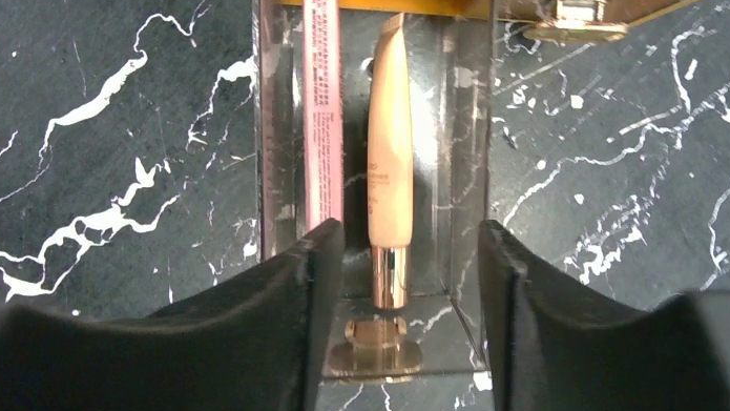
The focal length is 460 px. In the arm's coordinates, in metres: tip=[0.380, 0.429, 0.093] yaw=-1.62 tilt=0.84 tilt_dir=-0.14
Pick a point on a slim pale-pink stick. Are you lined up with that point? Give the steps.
Slim pale-pink stick: pixel (321, 86)
Spot straight below the gripper: (402, 215)
Error right in the image ≈ -0.031 m
Error up in the image ≈ 0.051 m
Image right, in the arm's axes = (cos(yaw), sin(yaw)) = (cos(-1.62), sin(-1.62)) = (-0.049, -0.999)
Image up, in the arm's axes = (-sin(yaw), cos(yaw)) = (0.999, -0.049)
Move = error right × image right + error up × image up = -0.031 × (-0.049, -0.999) + 0.051 × (0.999, -0.049) = (0.052, 0.028) m
Target = tip + move = (0.380, 0.429) + (0.052, 0.028) = (0.432, 0.457) m
Distance to move = √(0.052² + 0.028²) = 0.059 m
Lined up (within 0.02 m)? 0.059 ≥ 0.02, so no
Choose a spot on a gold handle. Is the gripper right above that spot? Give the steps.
Gold handle: pixel (375, 354)
Spot straight below the gripper: (402, 215)
Error right in the image ≈ -0.011 m
Error up in the image ≈ -0.055 m
Image right, in the arm's axes = (cos(yaw), sin(yaw)) = (cos(-1.62), sin(-1.62)) = (-0.049, -0.999)
Image up, in the arm's axes = (-sin(yaw), cos(yaw)) = (0.999, -0.049)
Move = error right × image right + error up × image up = -0.011 × (-0.049, -0.999) + (-0.055) × (0.999, -0.049) = (-0.054, 0.014) m
Target = tip + move = (0.380, 0.429) + (-0.054, 0.014) = (0.326, 0.443) m
Distance to move = √((-0.054)² + 0.014²) = 0.056 m
Lined up (within 0.02 m)? 0.056 ≥ 0.02, so no
